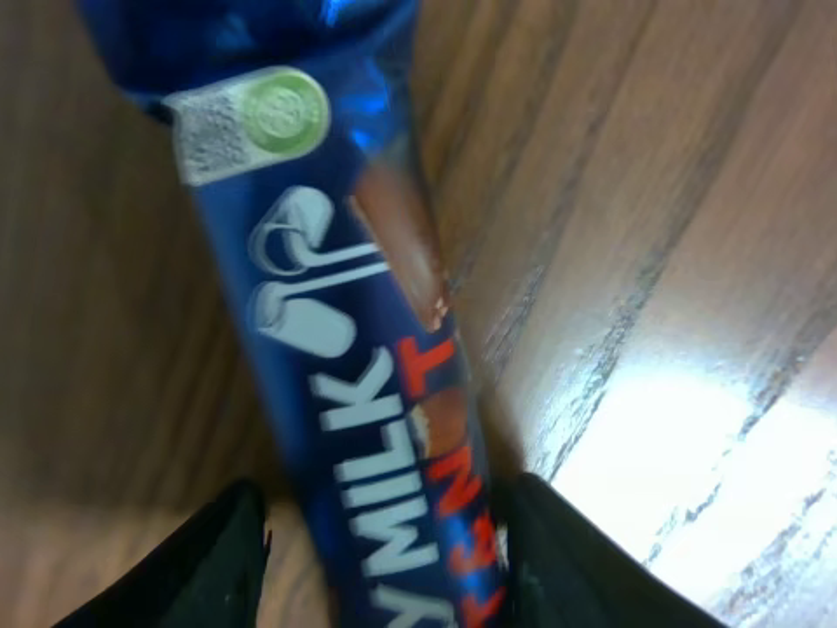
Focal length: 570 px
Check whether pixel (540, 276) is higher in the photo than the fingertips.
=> Yes
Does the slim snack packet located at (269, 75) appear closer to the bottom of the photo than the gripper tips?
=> No
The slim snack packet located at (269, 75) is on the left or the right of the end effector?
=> Left
